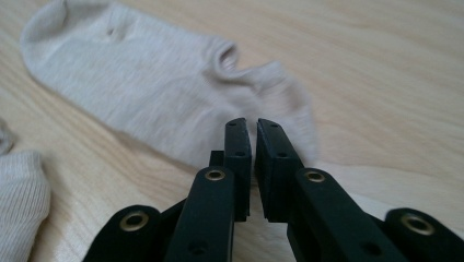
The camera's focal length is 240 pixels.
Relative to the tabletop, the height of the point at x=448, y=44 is 0.0 inches.
